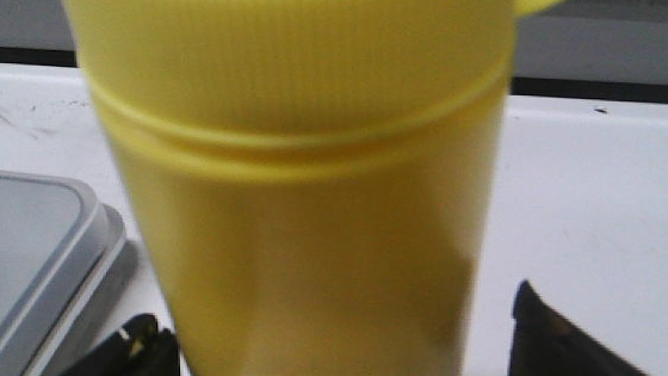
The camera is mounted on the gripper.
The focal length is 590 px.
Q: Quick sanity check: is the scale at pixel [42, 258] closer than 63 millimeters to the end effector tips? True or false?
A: false
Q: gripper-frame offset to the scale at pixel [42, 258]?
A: 103 millimeters to the left; 23 millimeters down; 84 millimeters forward
